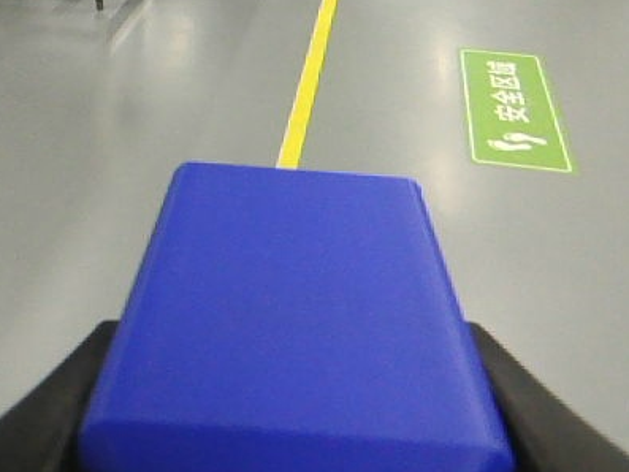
Tell me the distance between the spot at pixel 382,151 and the spot at pixel 465,445. Give it in m. Digits only.

2.05

Tell me the distance between the spot at pixel 160,10 and the spot at pixel 108,232. Give it in m. Digits only.

1.34

Tell me the distance between the spot at pixel 116,5 and the spot at pixel 525,252. Give it in m. Digits only.

1.80

Report the depth difference of the spot at pixel 382,151 with respect to the spot at pixel 108,232. Give it in m. Digits only.

0.36

Which is nearer in depth, the spot at pixel 160,10 or the spot at pixel 525,252?

spot at pixel 525,252

Which is farther out, the spot at pixel 116,5 or the spot at pixel 606,167?

spot at pixel 116,5

Need depth of the spot at pixel 465,445 from the camera. Give it in m. Digits only.

0.09

